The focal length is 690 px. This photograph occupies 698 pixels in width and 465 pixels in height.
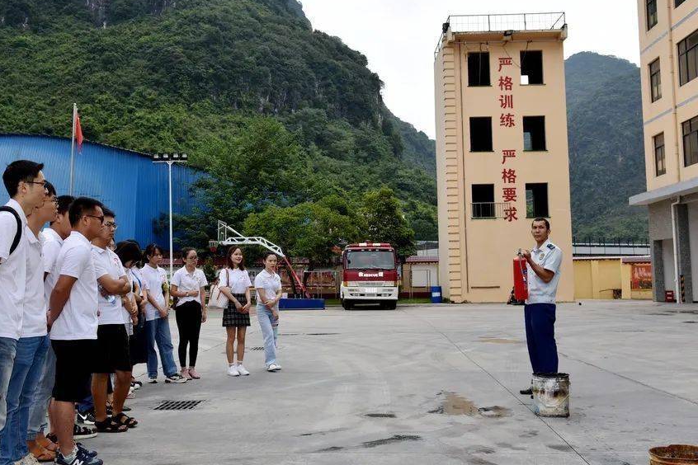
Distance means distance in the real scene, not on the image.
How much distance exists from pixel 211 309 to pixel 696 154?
2152 cm

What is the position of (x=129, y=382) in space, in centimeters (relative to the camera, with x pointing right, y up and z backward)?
(-217, -148, -672)

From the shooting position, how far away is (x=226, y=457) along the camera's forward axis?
17.8ft

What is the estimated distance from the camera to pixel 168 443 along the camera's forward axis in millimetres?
5928

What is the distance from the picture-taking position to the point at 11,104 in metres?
76.3

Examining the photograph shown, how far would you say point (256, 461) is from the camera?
5.32 meters

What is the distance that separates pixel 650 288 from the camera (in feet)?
126

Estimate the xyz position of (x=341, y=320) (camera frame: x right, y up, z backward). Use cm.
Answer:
(-27, -288, -2269)

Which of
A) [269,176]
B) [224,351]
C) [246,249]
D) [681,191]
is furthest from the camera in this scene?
[269,176]

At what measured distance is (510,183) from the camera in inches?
1360

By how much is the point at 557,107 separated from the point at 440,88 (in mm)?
5943

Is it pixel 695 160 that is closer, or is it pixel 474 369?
pixel 474 369

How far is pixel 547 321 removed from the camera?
299 inches

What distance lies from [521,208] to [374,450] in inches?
1185

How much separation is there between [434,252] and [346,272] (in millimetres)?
35153

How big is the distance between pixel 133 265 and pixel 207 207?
43.7m

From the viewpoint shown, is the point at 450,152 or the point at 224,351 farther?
the point at 450,152

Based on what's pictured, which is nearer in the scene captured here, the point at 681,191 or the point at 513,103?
the point at 681,191

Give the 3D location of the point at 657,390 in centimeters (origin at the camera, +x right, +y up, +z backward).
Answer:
(359, -184, -828)

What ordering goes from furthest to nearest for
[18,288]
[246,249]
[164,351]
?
1. [246,249]
2. [164,351]
3. [18,288]

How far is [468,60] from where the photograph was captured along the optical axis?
35024 millimetres

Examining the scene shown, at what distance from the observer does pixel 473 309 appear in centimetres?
2834

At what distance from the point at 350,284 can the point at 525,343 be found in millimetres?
15858
